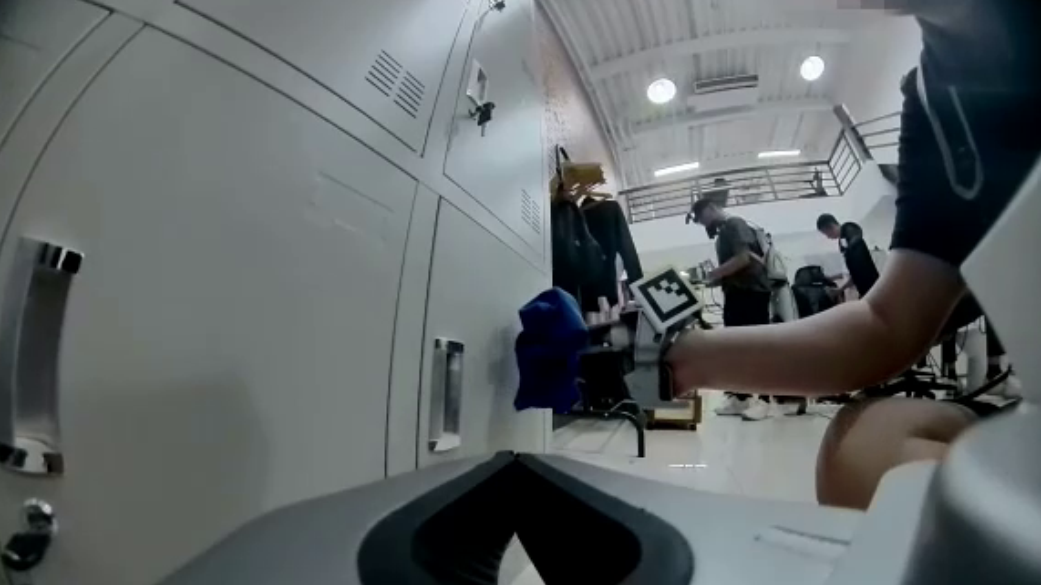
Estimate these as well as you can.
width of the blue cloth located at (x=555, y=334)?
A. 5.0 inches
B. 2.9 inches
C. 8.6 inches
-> B.
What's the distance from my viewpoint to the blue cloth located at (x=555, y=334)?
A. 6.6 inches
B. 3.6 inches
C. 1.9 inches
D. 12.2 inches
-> D.
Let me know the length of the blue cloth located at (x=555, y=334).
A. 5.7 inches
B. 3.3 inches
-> A.
